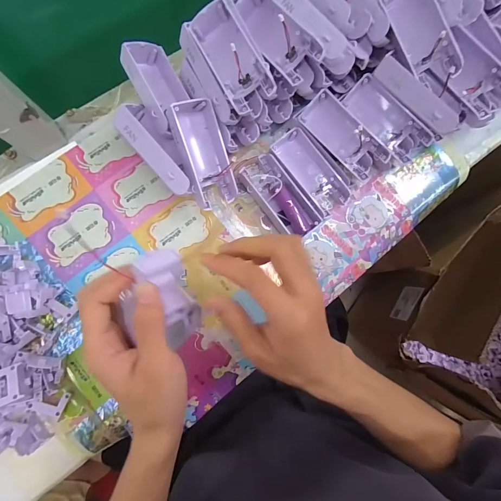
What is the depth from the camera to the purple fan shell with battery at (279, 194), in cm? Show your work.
Opposite edges: (251, 160), (307, 232)
True size across the line of sight ~ 11.1 cm
Size in the image = sqrt((307 - 251)**2 + (232 - 160)**2) = 91 px
Focal length ~ 300 px
Distance = focal length * true size / size in the image = 300 * 11.1 / 91 = 36.6 cm
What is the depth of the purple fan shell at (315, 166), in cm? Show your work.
Opposite edges: (282, 136), (339, 206)
True size across the line of sight ~ 11.0 cm
Size in the image = sqrt((339 - 282)**2 + (206 - 136)**2) = 90 px
Distance = focal length * true size / size in the image = 300 * 11.0 / 90 = 36.7 cm
